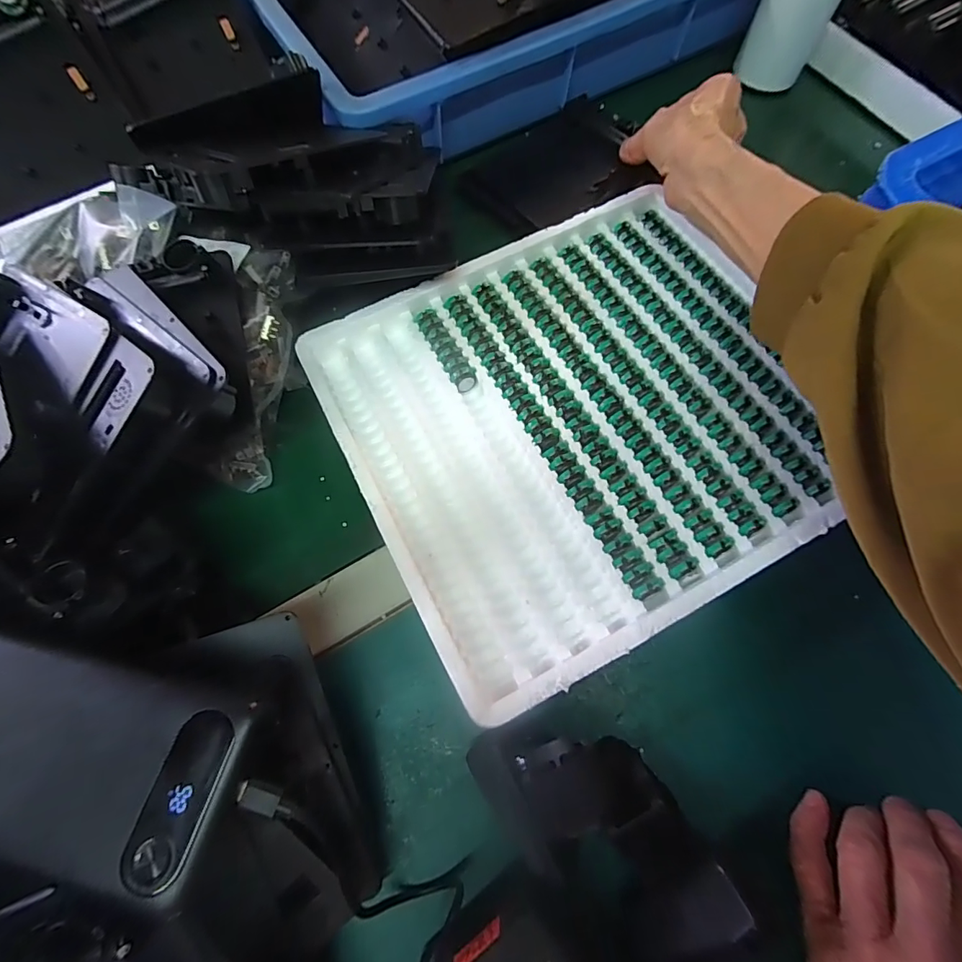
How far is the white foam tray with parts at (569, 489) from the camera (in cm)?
30.1
